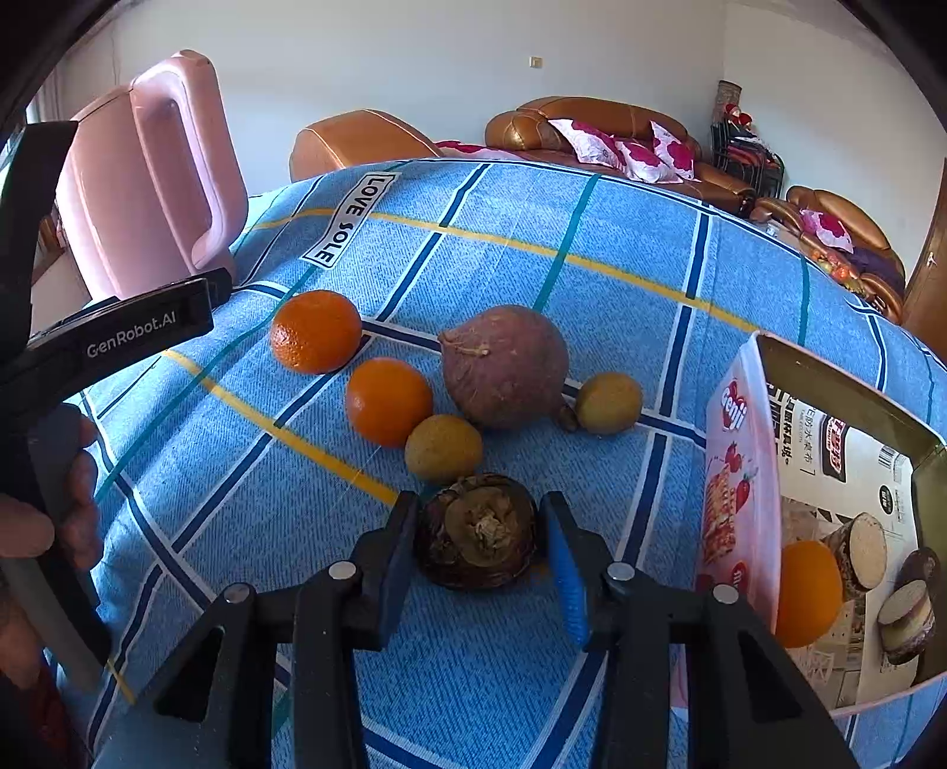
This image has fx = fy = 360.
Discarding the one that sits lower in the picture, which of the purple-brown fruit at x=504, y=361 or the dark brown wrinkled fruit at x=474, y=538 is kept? the purple-brown fruit
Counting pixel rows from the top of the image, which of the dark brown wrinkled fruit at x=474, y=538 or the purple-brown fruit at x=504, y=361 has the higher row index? the dark brown wrinkled fruit
